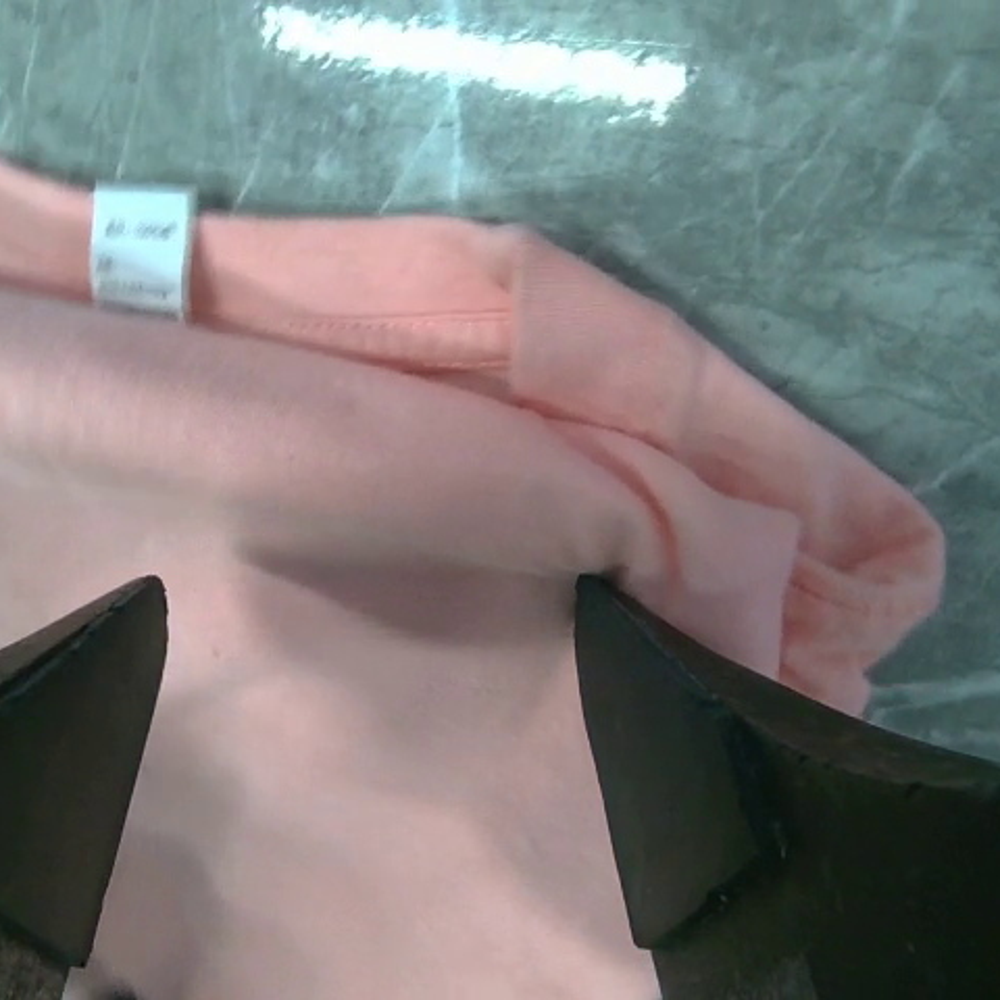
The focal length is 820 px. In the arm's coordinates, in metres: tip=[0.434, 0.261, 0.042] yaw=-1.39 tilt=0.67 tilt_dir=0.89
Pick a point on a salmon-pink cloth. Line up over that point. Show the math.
Salmon-pink cloth: at (405, 426)
Going straight down, the gripper lands at: (392, 574)
Gap right in the image ≈ 0.003 m
Gap up in the image ≈ 0.030 m
Image right, in the arm's axes = (cos(yaw), sin(yaw)) = (cos(-1.39), sin(-1.39)) = (0.180, -0.984)
Image up, in the arm's axes = (-sin(yaw), cos(yaw)) = (0.984, 0.180)
Move = gap right · image right + gap up · image up = 0.003 · (0.180, -0.984) + 0.030 · (0.984, 0.180) = (0.030, 0.002) m
Target = tip + move = (0.434, 0.261) + (0.030, 0.002) = (0.464, 0.263) m
Length of the move = √(0.030² + 0.002²) = 0.030 m
Already lined up (within 0.02 m)? 0.030 ≥ 0.02, so no
